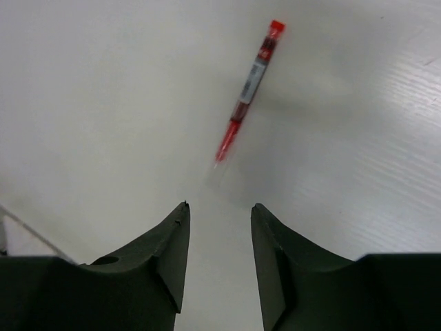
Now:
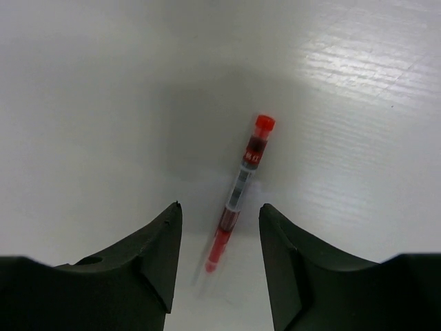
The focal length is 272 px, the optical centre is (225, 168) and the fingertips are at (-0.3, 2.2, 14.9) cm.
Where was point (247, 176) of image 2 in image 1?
[256, 70]
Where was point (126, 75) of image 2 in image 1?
out of view
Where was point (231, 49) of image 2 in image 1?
out of view
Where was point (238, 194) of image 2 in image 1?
[247, 87]
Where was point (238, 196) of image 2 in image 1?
[248, 88]
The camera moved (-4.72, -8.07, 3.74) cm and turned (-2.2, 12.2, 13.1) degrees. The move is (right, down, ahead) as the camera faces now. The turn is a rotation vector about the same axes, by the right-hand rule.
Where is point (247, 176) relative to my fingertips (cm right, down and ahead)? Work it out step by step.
Match in image 1: (256, 70)
Lens distortion: small
Corrected for the turn = (256, 70) rotated by (2.2, -12.2, -13.1) degrees = (174, 59)
Shift in y = 59 − 176 = -117 px
Pixels from centre = 59 − 168 = -109 px
Depth = (focal length × move down − pixels from centre × move ahead) / shift = (272 × (-8.07) − (-109) × 3.74) / (-117) = (-2195.04 − (-407.66)) / (-117) = -1787.38 / (-117) = 15.3 cm
Right of the camera = (x − centre x) × depth / focal length = (247 − 225) × 15.3 / 272 = 1.2 cm
Down from the camera = (y − centre y) × depth / focal length = (176 − 168) × 15.3 / 272 = 0.5 cm
From the fingertips = (right, down, depth) − fingertips = (1.2, 0.5, 15.3) − (-0.3, 2.2, 14.9) = (1.5, -1.7, 0.4) cm
Would closing now pinch that exact spot? no
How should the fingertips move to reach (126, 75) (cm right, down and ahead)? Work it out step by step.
Match in image 1: out of view, so can't triangulate
Depth ≈ 14.4 cm
Right of the camera = (x − centre x) × depth / focal length = (126 − 225) × 14.4 / 272 = -5.2 cm
Down from the camera = (y − centre y) × depth / focal length = (75 − 168) × 14.4 / 272 = -4.9 cm
From the fingertips = (right, down, depth) − fingertips = (-5.2, -4.9, 14.4) − (-0.3, 2.2, 14.9) = (-4.9, -7.1, -0.5) cm
Would closing now pinch that exact spot? no
